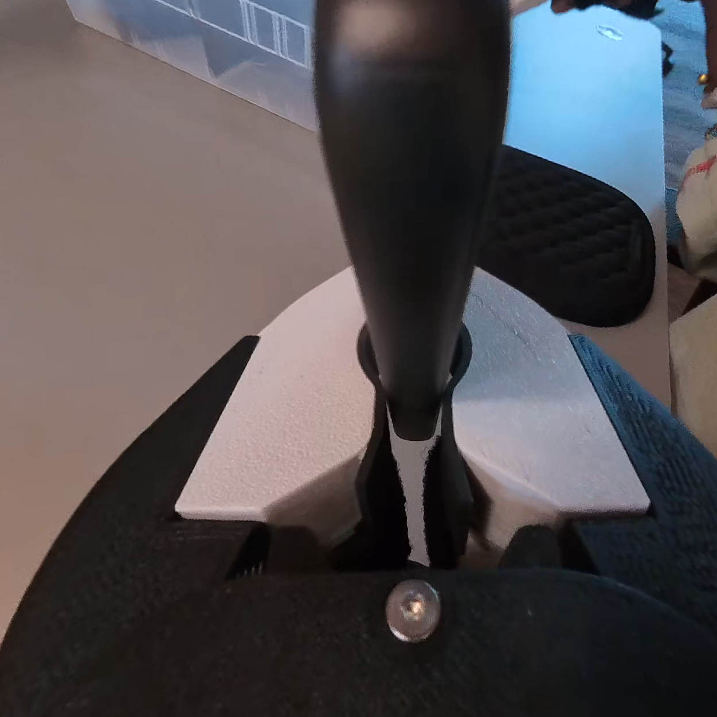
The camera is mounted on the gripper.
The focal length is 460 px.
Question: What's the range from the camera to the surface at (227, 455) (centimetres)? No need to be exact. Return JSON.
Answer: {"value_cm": 8}

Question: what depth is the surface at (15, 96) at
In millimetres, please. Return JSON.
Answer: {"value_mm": 317}

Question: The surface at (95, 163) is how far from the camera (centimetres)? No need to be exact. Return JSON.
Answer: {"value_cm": 29}

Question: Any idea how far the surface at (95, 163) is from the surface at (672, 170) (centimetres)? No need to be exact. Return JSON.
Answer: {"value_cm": 182}

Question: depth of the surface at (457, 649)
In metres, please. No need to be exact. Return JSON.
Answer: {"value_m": 0.05}

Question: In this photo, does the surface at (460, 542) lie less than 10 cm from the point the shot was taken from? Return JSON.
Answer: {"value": false}

